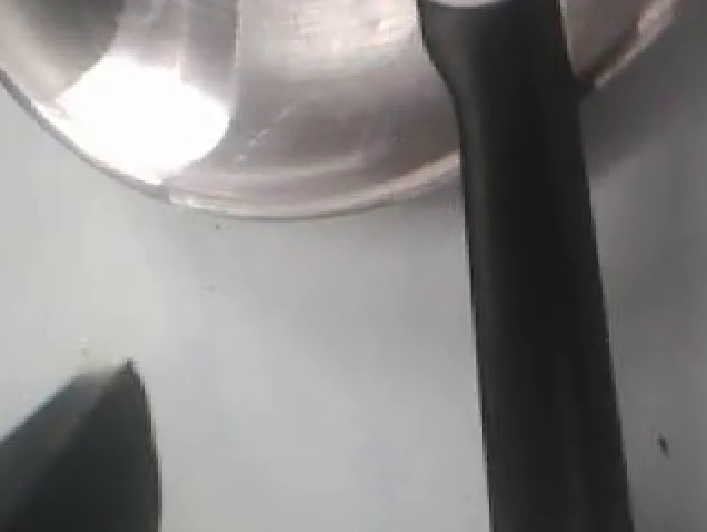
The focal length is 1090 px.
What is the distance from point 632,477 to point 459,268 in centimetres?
4.3

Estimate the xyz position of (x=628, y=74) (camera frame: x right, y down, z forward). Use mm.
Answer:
(40, -28, 157)

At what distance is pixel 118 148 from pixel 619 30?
4.21 inches

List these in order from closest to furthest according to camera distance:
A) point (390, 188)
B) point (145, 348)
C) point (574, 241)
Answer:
point (574, 241) → point (390, 188) → point (145, 348)

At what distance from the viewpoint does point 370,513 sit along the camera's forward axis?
19.9 cm

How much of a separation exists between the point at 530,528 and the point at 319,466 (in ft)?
0.256

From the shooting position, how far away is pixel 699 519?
15.7 centimetres

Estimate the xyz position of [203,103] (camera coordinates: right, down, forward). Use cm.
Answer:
(-2.9, -3.1, 21.0)

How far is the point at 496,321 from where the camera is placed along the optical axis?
13.3 cm

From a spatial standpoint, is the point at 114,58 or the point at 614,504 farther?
the point at 114,58

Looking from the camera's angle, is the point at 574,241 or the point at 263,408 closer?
the point at 574,241

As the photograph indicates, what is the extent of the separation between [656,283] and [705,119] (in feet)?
0.082

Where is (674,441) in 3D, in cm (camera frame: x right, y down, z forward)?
(4.6, 2.5, 15.8)

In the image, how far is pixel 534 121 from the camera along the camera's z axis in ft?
0.427

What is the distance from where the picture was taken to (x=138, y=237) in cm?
23.8

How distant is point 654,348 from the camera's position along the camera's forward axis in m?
0.159

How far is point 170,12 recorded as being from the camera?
0.218 metres

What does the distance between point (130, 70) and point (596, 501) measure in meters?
0.133

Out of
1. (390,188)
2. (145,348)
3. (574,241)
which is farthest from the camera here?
(145,348)

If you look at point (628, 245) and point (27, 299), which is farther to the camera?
point (27, 299)

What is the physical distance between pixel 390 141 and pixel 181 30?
0.192 feet

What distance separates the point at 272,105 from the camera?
7.89 inches

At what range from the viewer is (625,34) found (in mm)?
150
